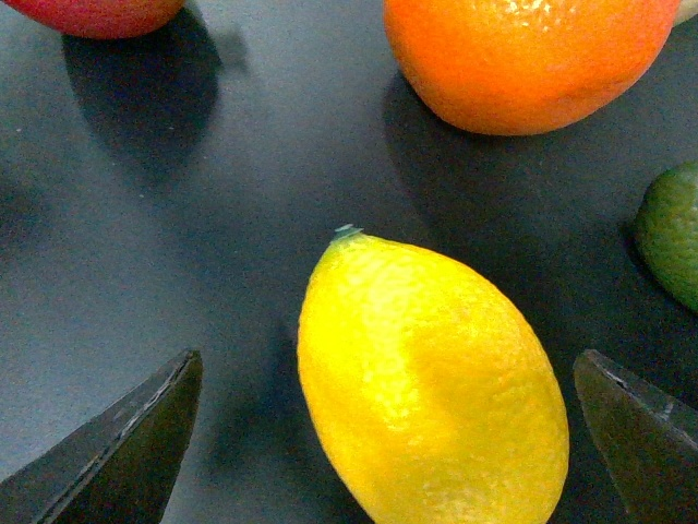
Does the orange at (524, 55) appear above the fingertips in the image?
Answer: Yes.
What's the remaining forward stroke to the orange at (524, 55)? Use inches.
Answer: 2.3 inches.
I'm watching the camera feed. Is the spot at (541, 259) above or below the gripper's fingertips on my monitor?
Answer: Above.
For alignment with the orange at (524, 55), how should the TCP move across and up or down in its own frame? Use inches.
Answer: Right by 1.6 inches; up by 2.4 inches.
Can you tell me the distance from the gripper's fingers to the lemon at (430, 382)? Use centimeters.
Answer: 1.5 centimeters.
